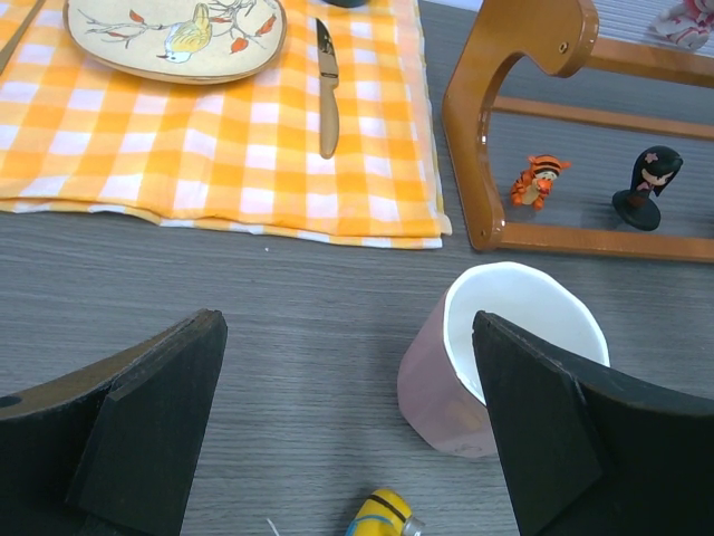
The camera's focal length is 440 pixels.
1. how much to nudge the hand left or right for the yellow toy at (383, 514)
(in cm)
1.6 cm to the right
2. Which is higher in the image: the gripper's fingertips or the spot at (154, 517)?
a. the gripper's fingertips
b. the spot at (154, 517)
a. the gripper's fingertips
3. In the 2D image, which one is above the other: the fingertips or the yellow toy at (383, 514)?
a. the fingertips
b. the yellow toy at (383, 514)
a. the fingertips
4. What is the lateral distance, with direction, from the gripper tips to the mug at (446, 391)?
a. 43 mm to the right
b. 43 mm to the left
a. 43 mm to the right
